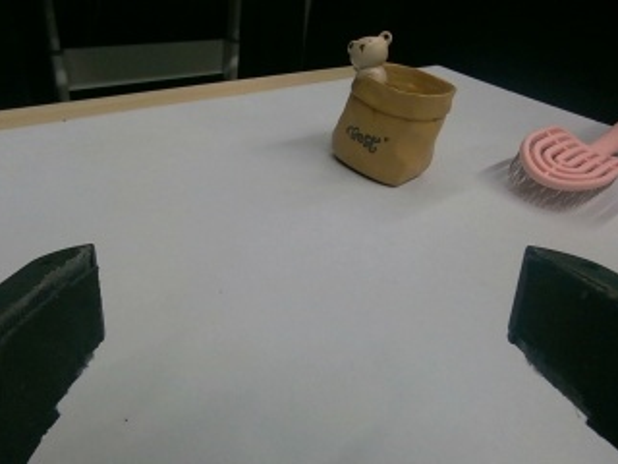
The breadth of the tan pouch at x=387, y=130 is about 7.7 centimetres.
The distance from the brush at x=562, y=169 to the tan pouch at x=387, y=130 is 15.6 centimetres.
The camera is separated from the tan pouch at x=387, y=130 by 31.9 centimetres.
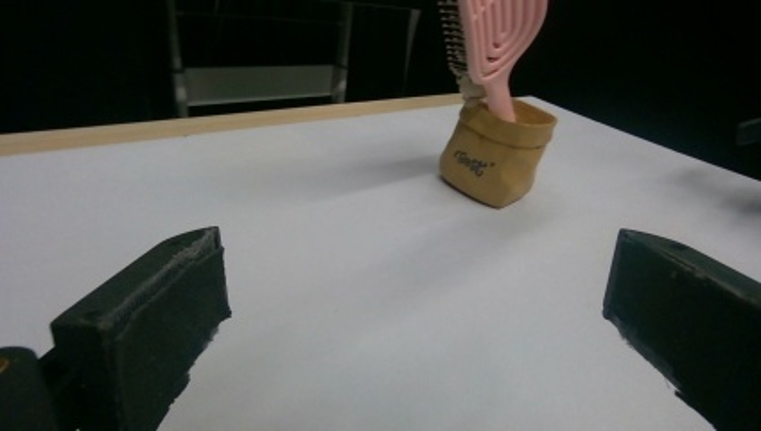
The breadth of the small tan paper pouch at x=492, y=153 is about 7.5 centimetres.
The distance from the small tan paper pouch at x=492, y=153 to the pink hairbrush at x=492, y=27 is 9.7 centimetres.
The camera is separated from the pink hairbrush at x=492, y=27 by 25.2 centimetres.
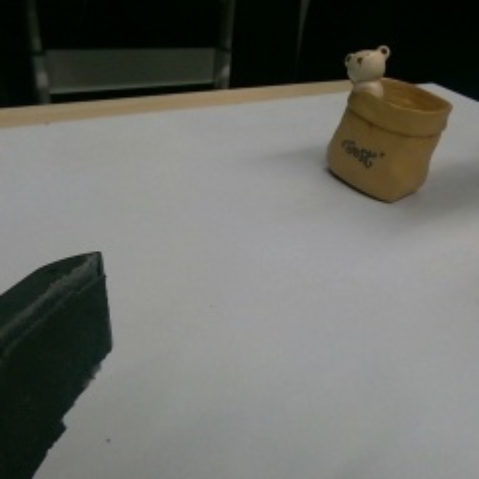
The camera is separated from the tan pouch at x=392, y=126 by 31.6 centimetres.
